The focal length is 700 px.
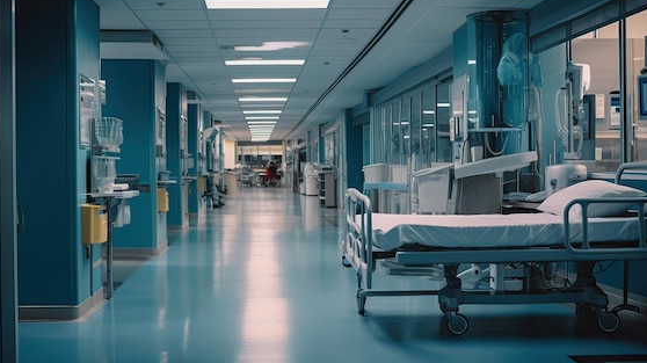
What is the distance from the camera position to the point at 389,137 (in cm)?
1473

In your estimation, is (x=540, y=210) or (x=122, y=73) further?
(x=122, y=73)

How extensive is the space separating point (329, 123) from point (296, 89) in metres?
9.30

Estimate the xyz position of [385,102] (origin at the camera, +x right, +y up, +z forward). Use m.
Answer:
(1.28, 1.63, 14.50)

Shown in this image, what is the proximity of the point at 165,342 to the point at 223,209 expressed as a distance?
14.2 meters

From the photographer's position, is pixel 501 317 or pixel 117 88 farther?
pixel 117 88

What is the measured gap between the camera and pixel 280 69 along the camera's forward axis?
11.4m

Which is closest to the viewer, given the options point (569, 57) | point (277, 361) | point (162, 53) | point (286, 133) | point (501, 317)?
point (277, 361)

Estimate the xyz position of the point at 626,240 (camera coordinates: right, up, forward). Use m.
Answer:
(2.13, -0.41, 4.95)

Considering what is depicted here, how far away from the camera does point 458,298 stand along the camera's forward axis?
199 inches

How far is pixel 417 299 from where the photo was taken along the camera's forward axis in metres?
6.28

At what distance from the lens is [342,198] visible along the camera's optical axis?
62.3ft

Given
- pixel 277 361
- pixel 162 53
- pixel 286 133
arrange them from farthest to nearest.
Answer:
pixel 286 133 → pixel 162 53 → pixel 277 361

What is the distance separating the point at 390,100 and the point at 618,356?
1009 cm

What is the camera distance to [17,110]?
5578mm

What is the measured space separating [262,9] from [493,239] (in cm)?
358

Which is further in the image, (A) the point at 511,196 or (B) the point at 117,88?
(B) the point at 117,88

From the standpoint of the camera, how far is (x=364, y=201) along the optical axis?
4.87 m

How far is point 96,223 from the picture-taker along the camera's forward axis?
5.83 metres

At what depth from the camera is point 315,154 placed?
93.9 ft

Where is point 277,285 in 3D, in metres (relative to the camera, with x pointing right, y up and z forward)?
(-0.45, -1.02, 6.89)

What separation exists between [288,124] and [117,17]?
19.1 metres

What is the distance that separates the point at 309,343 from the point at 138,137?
17.3 ft
